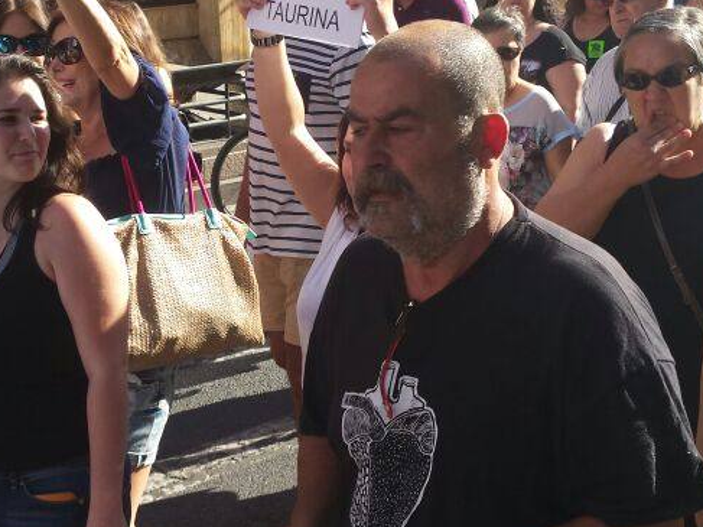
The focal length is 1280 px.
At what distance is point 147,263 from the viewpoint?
3412 mm

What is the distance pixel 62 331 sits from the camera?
2.80 meters

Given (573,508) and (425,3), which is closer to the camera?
(573,508)

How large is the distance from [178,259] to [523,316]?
5.60 feet

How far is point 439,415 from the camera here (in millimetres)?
1972

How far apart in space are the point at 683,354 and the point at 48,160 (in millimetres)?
1638

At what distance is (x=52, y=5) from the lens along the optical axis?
4216 millimetres

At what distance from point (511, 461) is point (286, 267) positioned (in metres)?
2.61

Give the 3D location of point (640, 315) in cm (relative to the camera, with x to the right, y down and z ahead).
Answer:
(43, 8, 196)

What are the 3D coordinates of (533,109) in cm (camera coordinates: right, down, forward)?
(62, -53, 441)

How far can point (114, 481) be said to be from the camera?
107 inches

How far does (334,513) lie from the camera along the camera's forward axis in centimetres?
230

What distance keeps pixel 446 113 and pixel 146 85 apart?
71.0 inches

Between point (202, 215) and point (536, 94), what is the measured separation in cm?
142

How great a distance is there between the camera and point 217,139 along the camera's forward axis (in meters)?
13.0

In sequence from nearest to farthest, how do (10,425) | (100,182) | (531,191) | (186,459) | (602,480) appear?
1. (602,480)
2. (10,425)
3. (100,182)
4. (531,191)
5. (186,459)

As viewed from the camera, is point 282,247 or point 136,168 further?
point 282,247

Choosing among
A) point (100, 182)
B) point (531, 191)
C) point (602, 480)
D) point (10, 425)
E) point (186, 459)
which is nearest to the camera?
point (602, 480)

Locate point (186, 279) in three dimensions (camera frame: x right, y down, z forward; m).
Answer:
(-0.45, 0.04, 3.47)

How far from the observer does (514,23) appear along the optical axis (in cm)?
464

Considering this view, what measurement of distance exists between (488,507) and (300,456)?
1.60 feet

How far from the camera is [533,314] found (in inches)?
75.8

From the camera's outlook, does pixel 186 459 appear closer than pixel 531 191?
No
